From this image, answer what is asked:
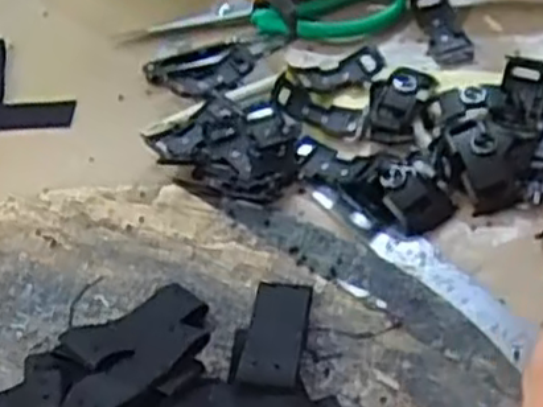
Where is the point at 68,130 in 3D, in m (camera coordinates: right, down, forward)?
(-0.125, -0.045, 0.550)

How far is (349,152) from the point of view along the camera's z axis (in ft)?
1.69

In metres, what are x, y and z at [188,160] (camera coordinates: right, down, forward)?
(-0.047, -0.024, 0.504)

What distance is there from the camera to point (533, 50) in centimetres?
57.9

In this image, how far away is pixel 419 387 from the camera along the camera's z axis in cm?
39.0

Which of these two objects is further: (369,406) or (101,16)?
(101,16)

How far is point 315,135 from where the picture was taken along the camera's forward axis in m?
0.53

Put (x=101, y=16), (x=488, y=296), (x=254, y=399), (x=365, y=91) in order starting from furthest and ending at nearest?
(x=101, y=16)
(x=365, y=91)
(x=488, y=296)
(x=254, y=399)

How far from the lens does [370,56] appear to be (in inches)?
22.57

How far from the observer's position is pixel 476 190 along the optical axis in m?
0.48

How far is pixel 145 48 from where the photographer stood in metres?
0.61

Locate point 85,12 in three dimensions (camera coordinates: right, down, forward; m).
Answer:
(-0.135, -0.139, 0.647)

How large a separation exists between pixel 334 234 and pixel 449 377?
0.10m

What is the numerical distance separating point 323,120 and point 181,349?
20.4cm

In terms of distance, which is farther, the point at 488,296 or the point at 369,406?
the point at 488,296

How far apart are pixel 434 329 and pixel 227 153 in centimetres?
16.9

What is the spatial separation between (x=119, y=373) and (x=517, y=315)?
0.618ft

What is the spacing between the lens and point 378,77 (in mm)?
557

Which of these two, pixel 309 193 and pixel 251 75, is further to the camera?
pixel 251 75

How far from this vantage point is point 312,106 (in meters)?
0.55

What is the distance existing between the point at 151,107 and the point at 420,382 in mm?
250

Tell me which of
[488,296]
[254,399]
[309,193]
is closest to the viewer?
[254,399]

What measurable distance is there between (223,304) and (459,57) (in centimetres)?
25.0
